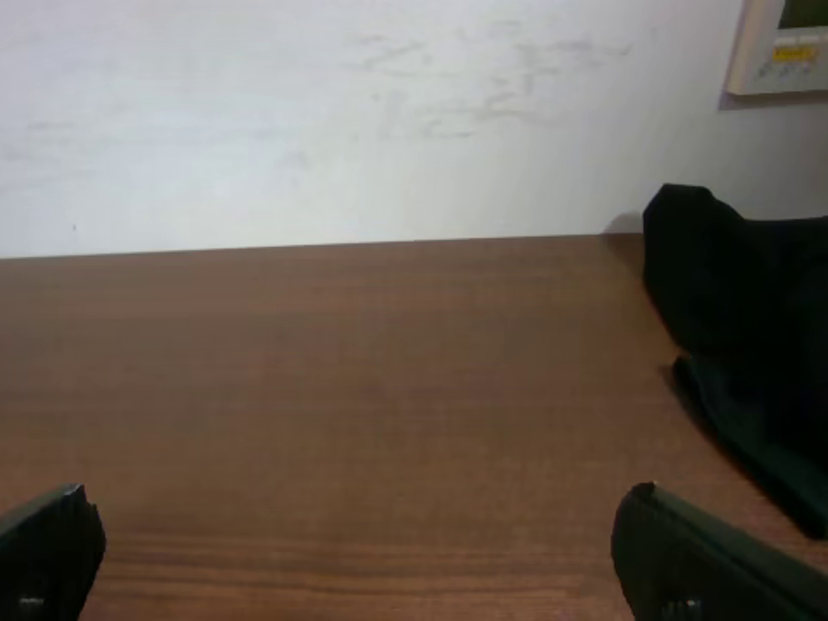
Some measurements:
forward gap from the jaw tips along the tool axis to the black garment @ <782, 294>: 27 centimeters.
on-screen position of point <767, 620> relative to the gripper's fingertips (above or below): Below.
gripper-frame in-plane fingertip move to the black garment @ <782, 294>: Right: 28 centimeters and down: 7 centimeters.
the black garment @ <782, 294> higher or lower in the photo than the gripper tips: Higher.
